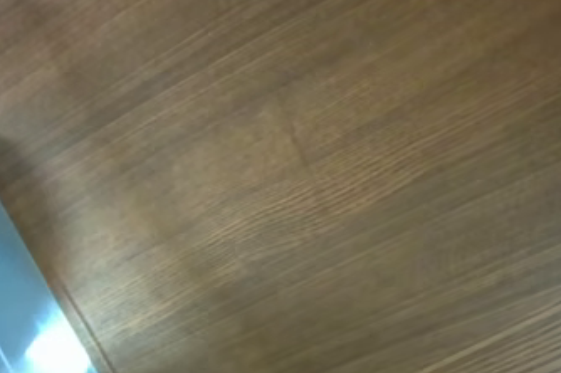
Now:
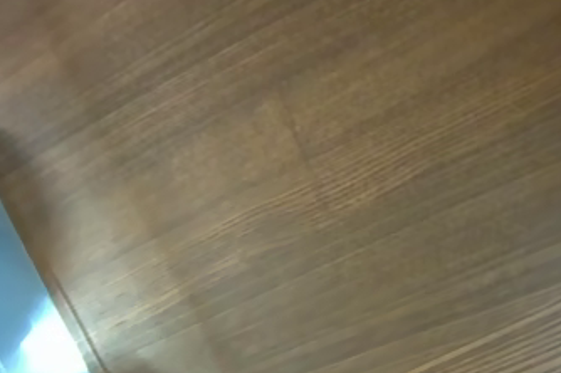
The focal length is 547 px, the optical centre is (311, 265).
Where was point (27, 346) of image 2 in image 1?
[36, 348]
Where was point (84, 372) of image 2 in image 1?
[93, 372]
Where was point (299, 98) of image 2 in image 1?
[298, 103]
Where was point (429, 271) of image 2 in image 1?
[430, 273]
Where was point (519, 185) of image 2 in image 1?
[519, 187]
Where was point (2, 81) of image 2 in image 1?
[4, 92]
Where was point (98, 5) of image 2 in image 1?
[97, 15]
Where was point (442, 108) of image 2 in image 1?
[441, 111]
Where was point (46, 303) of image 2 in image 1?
[53, 308]
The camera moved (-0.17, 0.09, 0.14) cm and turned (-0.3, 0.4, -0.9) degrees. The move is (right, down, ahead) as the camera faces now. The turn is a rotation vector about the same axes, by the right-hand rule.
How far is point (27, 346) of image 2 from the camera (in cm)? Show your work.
Match in image 1: (36, 348)
Lens distortion: small
With the camera's turn undone = (36, 348) rotated by (0.3, -0.4, 0.9) degrees = (30, 341)
Parallax in y = 341 - 346 = -5 px, too small to triangulate
Estimated depth ≈ 36.7 cm
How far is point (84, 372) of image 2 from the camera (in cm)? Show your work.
Match in image 1: (93, 372)
Lens distortion: small
With the camera's turn undone = (93, 372) rotated by (0.3, -0.4, 0.9) degrees = (87, 366)
Parallax in y = 366 - 372 = -6 px, too small to triangulate
Estimated depth ≈ 41.9 cm
